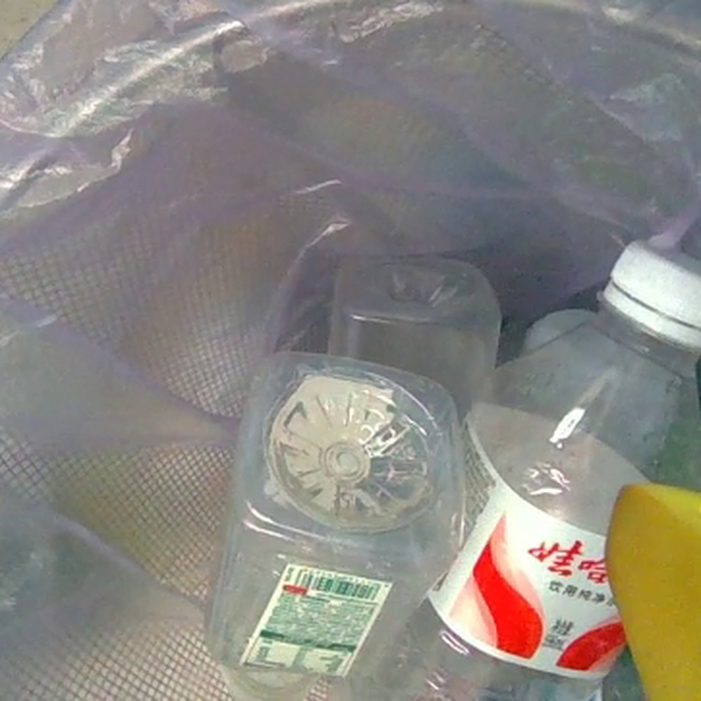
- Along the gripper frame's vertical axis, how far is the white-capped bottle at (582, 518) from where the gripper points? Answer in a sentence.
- The up/down move of the end effector in its own frame that lines it up with the white-capped bottle at (582, 518) is 8.2cm down.
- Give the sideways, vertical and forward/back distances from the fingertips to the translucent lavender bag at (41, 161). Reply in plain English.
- To get to the translucent lavender bag at (41, 161): 6.4cm to the left, 0.4cm up and 12.0cm forward.
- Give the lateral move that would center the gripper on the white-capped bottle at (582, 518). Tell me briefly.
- About 8.0cm to the right.
